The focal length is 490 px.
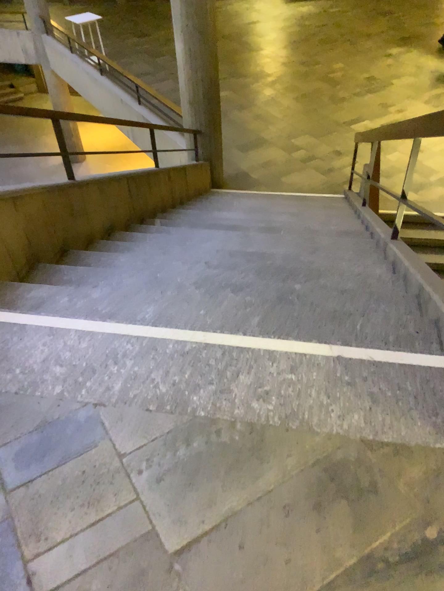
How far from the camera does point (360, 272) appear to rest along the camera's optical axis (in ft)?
9.07

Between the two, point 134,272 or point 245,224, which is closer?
point 134,272

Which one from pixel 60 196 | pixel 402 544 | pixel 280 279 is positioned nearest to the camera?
pixel 402 544

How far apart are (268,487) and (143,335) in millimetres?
690

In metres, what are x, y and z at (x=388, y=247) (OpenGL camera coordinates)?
(1.07, 0.27, -3.11)

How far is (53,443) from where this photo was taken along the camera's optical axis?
4.66ft

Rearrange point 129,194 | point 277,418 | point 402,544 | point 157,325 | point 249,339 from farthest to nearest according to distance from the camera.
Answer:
point 129,194, point 157,325, point 249,339, point 277,418, point 402,544

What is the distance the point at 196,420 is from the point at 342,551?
52cm

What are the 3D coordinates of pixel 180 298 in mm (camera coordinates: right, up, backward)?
(-186, -39, -2236)

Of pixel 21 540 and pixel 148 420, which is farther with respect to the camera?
pixel 148 420

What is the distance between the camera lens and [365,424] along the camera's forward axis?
143 cm

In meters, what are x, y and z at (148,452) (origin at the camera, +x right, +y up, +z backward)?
(-0.21, -0.47, -1.39)

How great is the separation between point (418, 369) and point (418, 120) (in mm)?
1884

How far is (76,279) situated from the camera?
2445 millimetres

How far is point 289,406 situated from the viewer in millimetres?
1487

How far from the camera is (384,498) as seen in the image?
1.27 m

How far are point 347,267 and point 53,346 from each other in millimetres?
1747

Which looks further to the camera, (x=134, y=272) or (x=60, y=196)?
(x=60, y=196)

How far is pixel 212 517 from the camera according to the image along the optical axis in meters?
1.25

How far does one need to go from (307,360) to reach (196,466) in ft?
1.71

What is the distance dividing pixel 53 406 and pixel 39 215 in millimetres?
1373

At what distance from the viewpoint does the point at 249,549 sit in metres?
1.19

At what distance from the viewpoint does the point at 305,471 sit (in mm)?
1335
